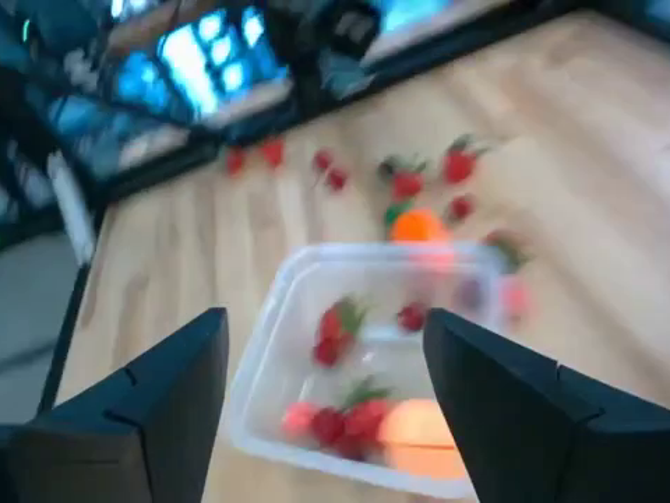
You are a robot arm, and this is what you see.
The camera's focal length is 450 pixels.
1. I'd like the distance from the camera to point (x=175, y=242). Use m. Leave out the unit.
0.564
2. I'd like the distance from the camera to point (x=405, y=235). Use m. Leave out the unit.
0.422
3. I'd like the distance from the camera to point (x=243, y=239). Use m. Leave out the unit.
0.523
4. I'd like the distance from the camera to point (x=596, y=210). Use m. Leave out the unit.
0.407
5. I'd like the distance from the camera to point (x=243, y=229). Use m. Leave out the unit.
0.536
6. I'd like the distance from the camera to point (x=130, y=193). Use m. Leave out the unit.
0.670
